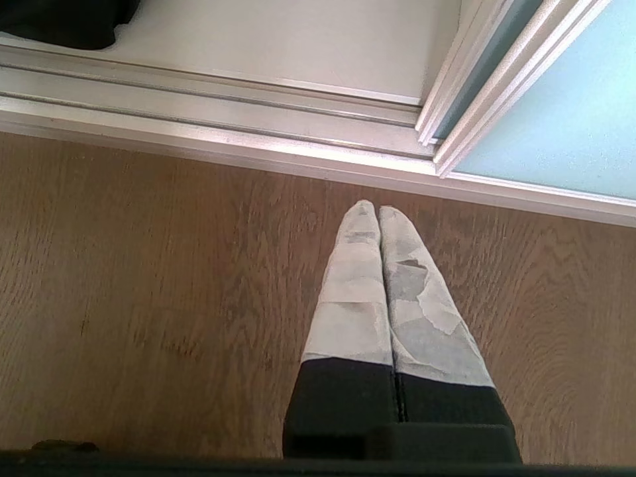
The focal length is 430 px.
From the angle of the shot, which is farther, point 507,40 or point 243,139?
point 243,139

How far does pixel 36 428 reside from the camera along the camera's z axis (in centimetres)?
61.3

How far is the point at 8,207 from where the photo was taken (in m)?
0.66

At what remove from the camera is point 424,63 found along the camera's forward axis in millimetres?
583

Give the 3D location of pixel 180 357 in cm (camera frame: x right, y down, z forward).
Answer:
(-19.8, 17.3, 62.2)

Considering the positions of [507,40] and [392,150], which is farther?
[392,150]

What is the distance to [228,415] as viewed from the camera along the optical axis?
61.0 cm

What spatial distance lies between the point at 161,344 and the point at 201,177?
0.25m

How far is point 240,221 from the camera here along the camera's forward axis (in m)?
0.65

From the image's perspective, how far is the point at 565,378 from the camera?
2.005 ft

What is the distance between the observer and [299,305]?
630 mm

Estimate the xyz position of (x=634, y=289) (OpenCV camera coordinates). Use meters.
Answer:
(0.491, 0.079, 0.630)

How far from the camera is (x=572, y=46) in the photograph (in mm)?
266

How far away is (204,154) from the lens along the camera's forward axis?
2.082 ft

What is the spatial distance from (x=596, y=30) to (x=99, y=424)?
0.72m

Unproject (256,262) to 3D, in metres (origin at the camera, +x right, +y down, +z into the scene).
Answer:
(-0.091, 0.036, 0.638)

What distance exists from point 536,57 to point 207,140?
435 millimetres

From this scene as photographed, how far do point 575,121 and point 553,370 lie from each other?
0.41 m

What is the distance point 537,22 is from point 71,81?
59.6 centimetres

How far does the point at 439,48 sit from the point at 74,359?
2.240ft

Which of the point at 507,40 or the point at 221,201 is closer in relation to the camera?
the point at 507,40
